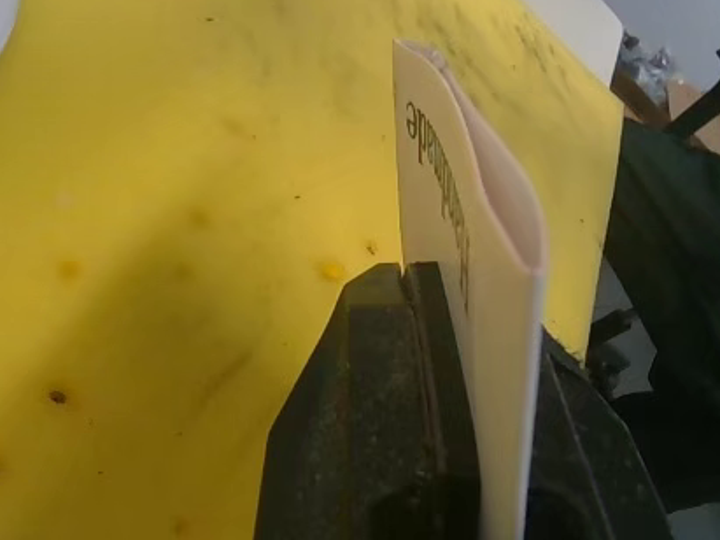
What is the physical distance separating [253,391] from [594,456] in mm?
79

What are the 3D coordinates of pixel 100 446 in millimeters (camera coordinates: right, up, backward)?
(-40, -27, -109)

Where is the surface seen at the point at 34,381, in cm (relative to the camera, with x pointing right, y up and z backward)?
(-5.0, -1.7, -10.7)

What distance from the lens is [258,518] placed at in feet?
0.203

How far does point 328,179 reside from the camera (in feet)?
0.593

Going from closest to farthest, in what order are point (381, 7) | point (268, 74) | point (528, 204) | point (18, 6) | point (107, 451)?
point (528, 204)
point (107, 451)
point (18, 6)
point (268, 74)
point (381, 7)

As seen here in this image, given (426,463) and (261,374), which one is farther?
(261,374)

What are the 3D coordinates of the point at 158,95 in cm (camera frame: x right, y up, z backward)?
(-4.6, 4.0, -15.7)

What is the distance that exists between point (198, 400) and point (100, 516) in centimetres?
2.6

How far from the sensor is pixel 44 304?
0.376 ft

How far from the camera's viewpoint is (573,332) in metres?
0.225

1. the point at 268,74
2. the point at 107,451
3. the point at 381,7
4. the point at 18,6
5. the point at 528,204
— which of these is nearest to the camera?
the point at 528,204

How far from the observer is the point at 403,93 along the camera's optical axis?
0.095 metres

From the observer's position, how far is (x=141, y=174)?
0.141 meters

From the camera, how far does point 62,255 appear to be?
0.121 meters

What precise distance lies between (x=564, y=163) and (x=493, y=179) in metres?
0.238

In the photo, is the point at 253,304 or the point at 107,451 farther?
the point at 253,304

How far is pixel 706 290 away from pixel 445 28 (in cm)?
81.2

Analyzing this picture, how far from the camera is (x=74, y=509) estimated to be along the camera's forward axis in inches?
4.02

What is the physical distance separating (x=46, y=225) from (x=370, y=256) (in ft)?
0.261

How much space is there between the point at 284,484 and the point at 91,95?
0.110 meters

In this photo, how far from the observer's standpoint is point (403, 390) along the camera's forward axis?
0.067 m

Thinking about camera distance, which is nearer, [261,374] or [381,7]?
[261,374]
